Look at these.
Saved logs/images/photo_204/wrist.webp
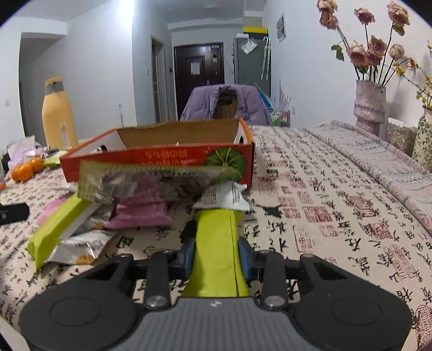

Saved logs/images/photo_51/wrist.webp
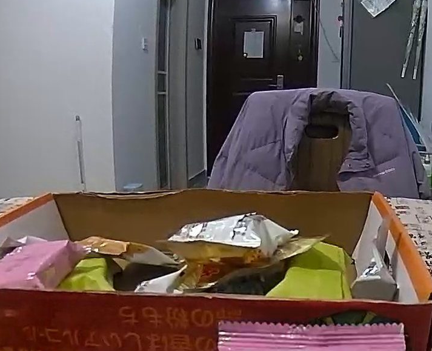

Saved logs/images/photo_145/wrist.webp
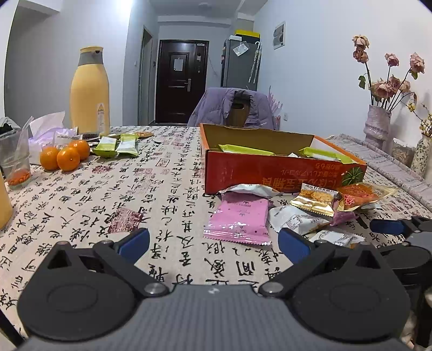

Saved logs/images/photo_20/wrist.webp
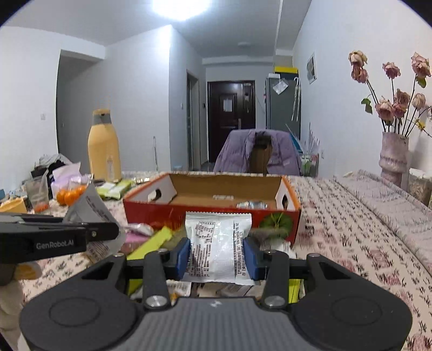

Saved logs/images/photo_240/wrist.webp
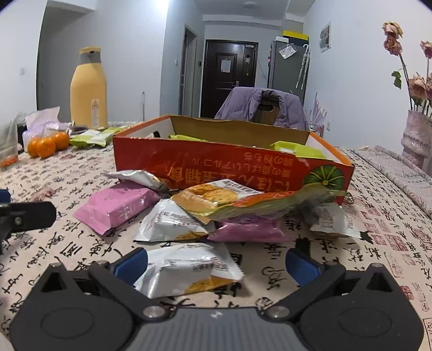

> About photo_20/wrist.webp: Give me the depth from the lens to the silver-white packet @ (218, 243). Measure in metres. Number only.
0.13
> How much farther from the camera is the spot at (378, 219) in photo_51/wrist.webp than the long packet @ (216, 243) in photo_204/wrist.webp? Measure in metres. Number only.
0.21
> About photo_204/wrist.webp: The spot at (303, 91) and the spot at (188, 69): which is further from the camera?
spot at (188, 69)
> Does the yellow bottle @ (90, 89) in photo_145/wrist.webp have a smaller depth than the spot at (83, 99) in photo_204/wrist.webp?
Yep
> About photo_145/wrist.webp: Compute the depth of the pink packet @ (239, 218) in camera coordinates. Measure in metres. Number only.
0.23
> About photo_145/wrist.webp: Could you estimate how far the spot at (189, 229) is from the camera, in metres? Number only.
0.23
